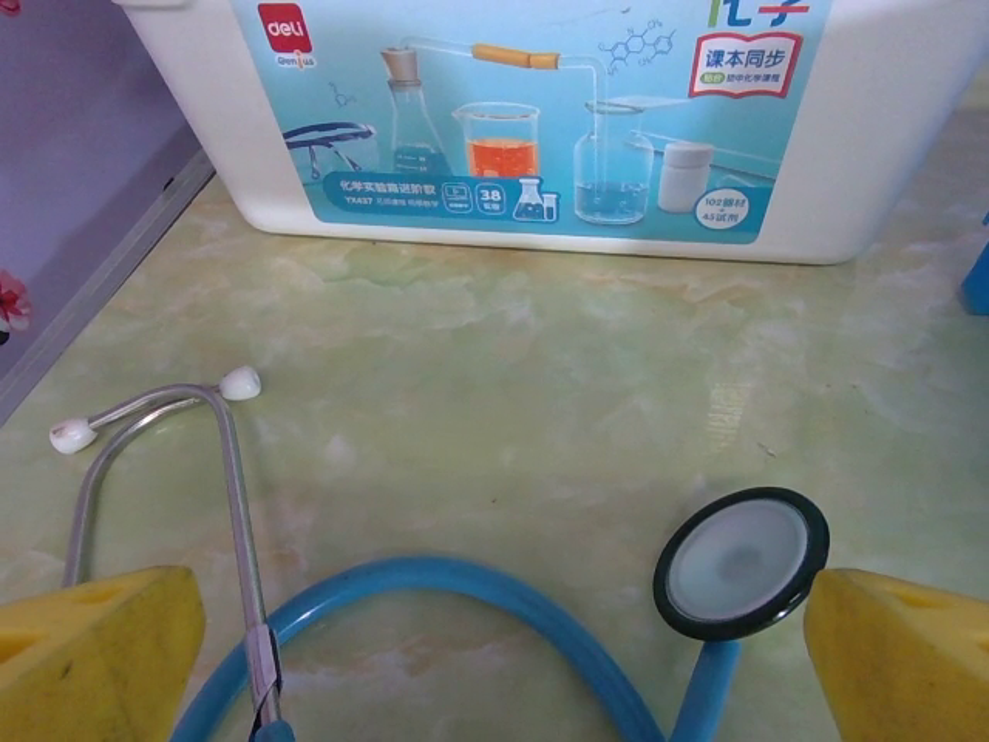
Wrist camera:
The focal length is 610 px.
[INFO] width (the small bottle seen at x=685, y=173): 0.6in.
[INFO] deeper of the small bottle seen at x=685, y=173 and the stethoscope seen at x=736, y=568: The small bottle.
